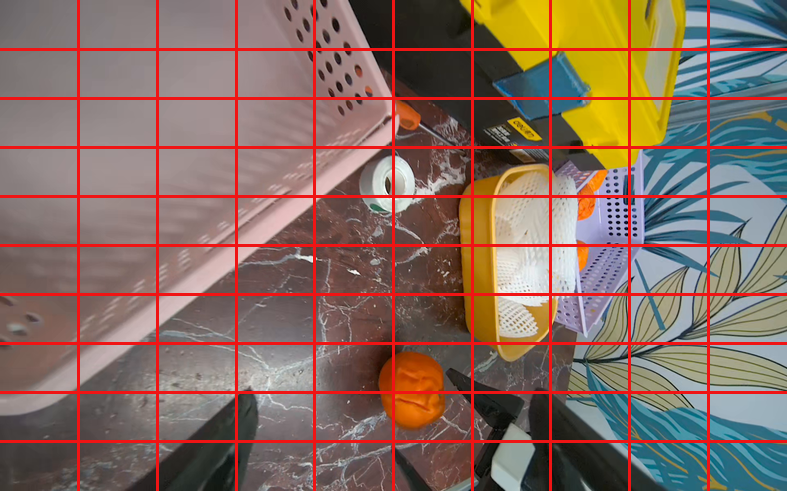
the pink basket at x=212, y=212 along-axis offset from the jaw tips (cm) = 14.0
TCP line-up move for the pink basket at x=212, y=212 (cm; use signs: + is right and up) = -14.0, +1.3
